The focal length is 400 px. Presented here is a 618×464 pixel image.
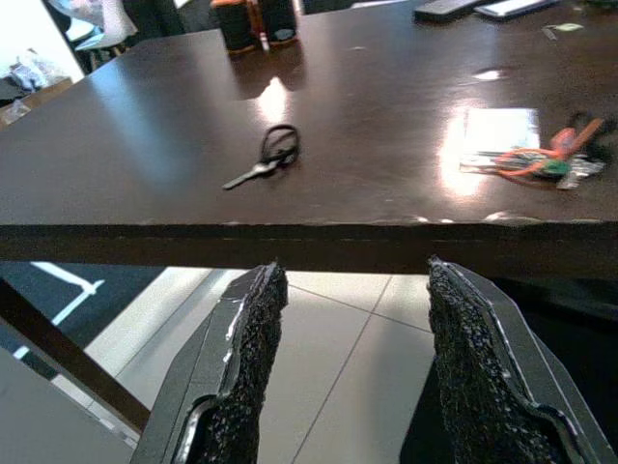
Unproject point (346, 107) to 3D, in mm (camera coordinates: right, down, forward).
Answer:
(37, -149, 458)

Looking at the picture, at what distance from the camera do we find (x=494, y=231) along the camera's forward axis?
0.268m

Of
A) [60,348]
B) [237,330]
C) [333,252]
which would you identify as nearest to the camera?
[237,330]

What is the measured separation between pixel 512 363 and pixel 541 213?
22.9 centimetres

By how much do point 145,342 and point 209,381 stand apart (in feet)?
4.097

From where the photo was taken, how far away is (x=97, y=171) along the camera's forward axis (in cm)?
45.3

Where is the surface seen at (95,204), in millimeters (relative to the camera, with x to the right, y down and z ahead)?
(-214, -34, 394)

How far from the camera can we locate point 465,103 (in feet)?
1.342

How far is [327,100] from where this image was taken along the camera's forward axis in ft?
1.596

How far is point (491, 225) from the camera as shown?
0.875ft

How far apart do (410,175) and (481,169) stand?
5.4cm

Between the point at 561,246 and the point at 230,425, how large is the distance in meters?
0.261

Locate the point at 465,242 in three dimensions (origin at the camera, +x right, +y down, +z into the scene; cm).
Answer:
(10.4, 0.2, 27.6)

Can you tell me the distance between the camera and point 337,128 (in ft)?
1.384

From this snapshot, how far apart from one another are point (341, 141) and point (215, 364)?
0.349 meters

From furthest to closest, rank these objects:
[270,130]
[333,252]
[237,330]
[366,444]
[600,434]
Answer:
1. [366,444]
2. [270,130]
3. [333,252]
4. [237,330]
5. [600,434]

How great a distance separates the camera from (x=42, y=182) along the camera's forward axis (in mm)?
459

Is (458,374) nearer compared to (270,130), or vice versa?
(458,374)

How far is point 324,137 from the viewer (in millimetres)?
411

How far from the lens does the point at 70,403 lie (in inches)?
28.93

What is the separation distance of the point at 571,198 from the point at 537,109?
0.138 meters

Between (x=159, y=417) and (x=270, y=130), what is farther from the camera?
(x=270, y=130)

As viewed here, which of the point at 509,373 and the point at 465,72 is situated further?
the point at 465,72
